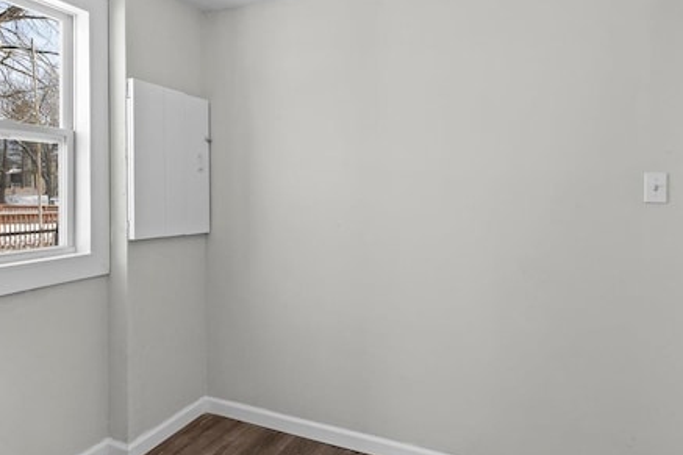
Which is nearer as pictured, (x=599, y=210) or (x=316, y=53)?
(x=599, y=210)

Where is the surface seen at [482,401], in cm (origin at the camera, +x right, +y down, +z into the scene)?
(67, 82, 223)

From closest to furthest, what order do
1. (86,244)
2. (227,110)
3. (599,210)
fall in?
1. (599,210)
2. (86,244)
3. (227,110)

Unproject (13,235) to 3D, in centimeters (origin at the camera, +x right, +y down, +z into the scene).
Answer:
(-146, 3, 209)

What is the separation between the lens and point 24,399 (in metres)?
2.08

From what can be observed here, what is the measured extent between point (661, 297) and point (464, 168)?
3.19 feet

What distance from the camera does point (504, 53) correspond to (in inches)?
82.1

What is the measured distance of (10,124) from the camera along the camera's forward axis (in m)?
1.99

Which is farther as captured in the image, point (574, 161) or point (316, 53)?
point (316, 53)

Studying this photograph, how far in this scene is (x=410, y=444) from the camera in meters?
2.40

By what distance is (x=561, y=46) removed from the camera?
6.49ft

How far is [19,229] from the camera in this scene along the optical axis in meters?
2.12

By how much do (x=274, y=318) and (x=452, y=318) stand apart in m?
1.04

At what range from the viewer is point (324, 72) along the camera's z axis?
2.50m

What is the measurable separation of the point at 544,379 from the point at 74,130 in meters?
2.54

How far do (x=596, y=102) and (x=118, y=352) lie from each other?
8.49 ft

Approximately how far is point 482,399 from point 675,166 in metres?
1.32

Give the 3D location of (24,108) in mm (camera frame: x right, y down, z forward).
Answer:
(-1432, -541, 2088)

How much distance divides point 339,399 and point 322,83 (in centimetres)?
173

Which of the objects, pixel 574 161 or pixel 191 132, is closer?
pixel 574 161

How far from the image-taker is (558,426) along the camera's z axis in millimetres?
2085

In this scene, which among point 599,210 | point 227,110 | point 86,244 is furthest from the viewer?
point 227,110

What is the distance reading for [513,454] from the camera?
7.14 feet
